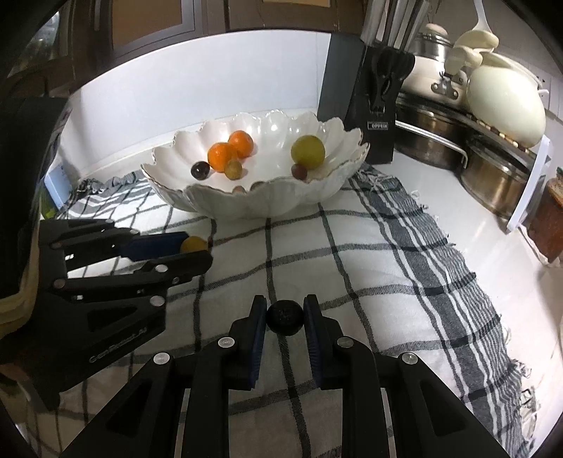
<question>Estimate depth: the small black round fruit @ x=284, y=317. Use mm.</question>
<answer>110 mm.</answer>
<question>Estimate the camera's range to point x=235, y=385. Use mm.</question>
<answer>62 mm.</answer>
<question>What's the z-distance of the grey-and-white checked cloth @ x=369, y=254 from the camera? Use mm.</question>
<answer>189 mm.</answer>
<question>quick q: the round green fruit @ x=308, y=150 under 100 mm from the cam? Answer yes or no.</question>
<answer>No.</answer>
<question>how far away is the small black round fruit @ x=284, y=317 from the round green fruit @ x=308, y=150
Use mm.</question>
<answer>226 mm.</answer>
